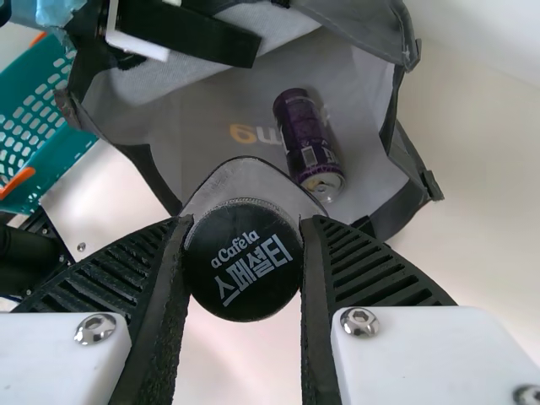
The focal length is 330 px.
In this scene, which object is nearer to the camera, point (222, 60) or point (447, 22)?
point (222, 60)

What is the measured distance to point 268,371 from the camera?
0.379m

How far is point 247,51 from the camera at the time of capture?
0.220 m

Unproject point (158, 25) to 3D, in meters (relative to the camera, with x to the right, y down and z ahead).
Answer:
(-0.061, -0.096, 0.180)

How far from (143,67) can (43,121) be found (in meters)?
0.594

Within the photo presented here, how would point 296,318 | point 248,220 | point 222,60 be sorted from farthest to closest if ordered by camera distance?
point 296,318
point 222,60
point 248,220

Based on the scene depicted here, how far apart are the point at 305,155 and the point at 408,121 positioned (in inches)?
7.11

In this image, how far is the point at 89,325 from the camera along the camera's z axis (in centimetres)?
6.3

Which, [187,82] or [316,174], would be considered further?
[316,174]

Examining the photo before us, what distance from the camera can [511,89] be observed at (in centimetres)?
42.0

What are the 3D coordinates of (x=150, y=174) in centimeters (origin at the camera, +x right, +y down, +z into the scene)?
(-9.1, -2.1, 25.1)

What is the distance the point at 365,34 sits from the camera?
190 millimetres

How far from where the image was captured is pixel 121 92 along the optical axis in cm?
24.0

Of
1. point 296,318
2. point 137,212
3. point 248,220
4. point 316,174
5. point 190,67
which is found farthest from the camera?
point 137,212

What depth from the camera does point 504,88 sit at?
0.423 m

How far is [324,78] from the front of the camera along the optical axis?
0.499 metres

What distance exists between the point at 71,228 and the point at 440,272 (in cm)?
53.7

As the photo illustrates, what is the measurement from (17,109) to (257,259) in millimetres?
774

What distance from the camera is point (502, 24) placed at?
382mm

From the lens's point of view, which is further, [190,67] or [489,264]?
[489,264]

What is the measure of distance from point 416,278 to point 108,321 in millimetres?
69

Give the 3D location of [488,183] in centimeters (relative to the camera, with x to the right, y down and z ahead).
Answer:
(25.7, -2.2, 38.8)

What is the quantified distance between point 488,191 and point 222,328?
0.359 m
